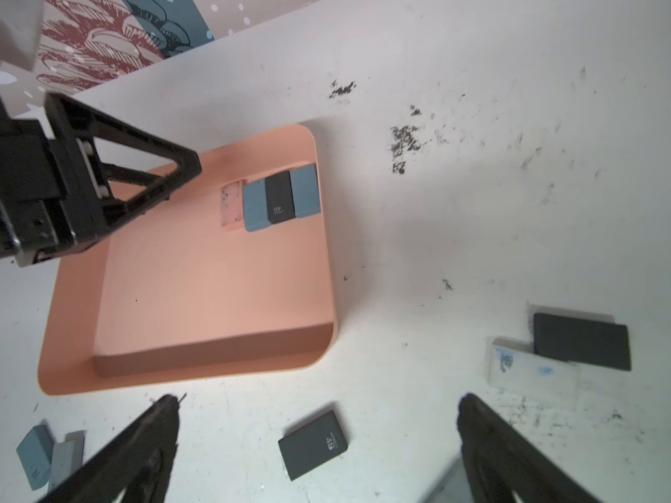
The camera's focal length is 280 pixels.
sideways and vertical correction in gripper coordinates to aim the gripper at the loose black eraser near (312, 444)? left 0.005 m, then down 0.115 m
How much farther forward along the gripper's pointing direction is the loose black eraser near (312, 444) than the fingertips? about 0.058 m
